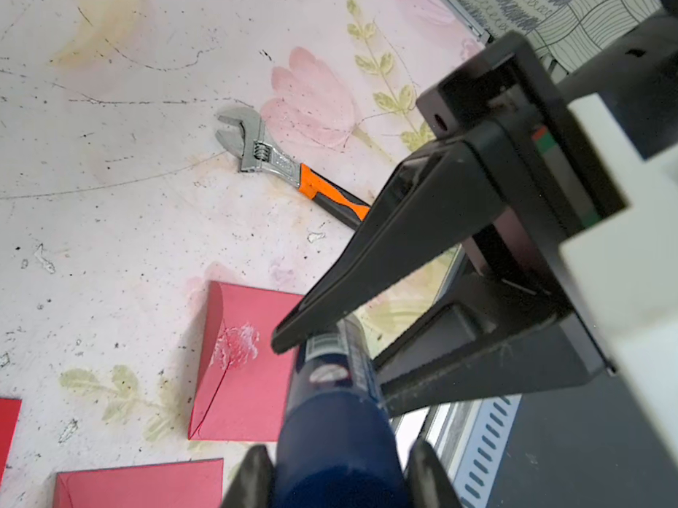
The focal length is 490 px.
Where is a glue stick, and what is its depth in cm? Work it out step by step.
Pixel: (341, 502)
Opposite edges: (276, 463), (399, 463)
Apparent span = 399 - 276 = 123 px
True span ~ 2.1 cm
Distance from the camera = focal length * true span / apparent span = 490 * 2.1 / 123 = 8.4 cm
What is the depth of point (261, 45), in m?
0.490
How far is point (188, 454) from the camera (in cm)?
36.0
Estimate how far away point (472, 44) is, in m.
0.633
